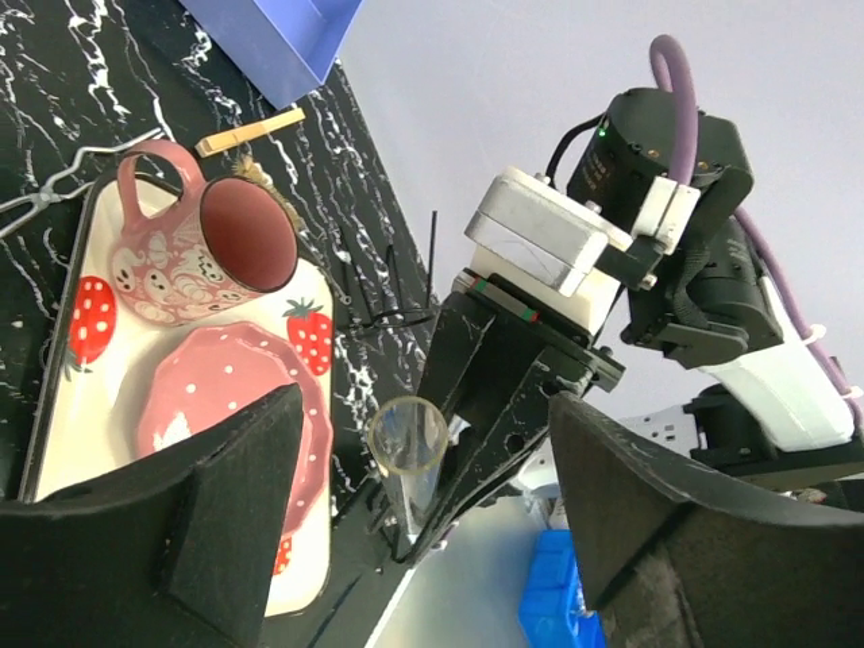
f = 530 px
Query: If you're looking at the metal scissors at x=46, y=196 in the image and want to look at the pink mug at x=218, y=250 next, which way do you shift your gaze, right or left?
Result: Right.
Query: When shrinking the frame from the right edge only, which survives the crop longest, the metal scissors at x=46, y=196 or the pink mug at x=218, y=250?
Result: The metal scissors.
